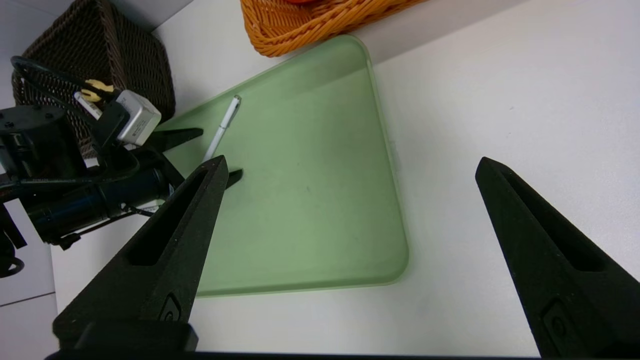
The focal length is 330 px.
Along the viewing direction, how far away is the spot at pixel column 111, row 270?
Roughly 2.7 in.

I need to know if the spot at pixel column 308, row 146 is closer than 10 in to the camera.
No

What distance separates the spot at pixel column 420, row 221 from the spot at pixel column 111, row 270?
The distance is about 11.4 in.

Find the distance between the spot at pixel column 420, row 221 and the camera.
12.6 in, roughly.

